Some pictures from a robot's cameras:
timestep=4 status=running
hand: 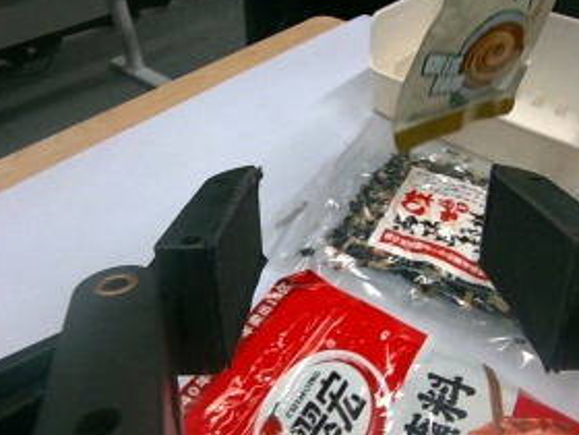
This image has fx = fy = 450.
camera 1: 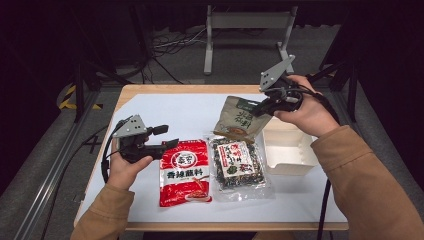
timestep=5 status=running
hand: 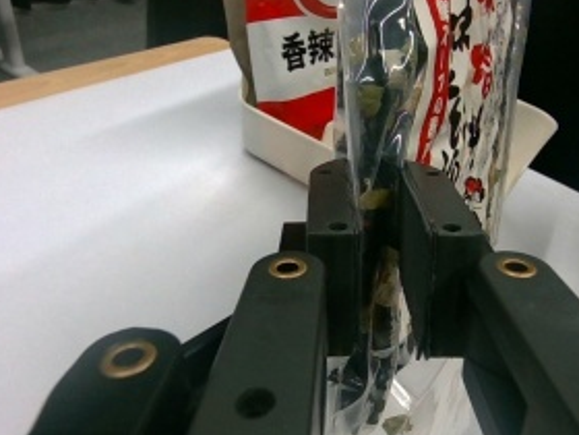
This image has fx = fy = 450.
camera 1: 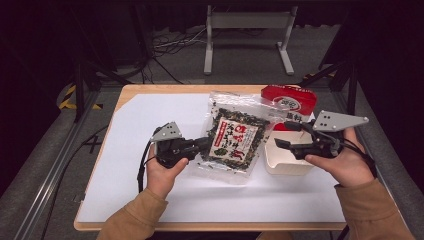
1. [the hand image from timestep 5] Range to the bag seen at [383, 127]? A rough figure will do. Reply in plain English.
Looks like 104 mm.
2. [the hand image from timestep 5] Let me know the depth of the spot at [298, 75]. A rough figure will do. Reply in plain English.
About 350 mm from the camera.
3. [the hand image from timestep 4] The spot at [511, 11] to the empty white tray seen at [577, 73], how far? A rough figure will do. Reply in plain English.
The distance is about 251 mm.
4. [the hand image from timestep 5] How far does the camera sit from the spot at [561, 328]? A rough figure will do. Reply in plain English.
58 mm, roughly.
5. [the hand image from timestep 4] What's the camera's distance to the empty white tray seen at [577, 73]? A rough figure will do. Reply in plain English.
401 mm.
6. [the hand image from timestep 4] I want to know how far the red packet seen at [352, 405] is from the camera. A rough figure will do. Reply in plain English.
The depth is 241 mm.
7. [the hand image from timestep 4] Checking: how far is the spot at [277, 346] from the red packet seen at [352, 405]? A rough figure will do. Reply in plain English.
About 54 mm.
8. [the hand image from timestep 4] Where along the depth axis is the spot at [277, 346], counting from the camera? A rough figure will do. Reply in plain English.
I'd estimate 265 mm.
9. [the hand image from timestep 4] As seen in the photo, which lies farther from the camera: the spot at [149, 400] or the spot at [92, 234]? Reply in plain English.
I think the spot at [92, 234].
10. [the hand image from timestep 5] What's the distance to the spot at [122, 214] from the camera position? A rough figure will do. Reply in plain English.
318 mm, roughly.
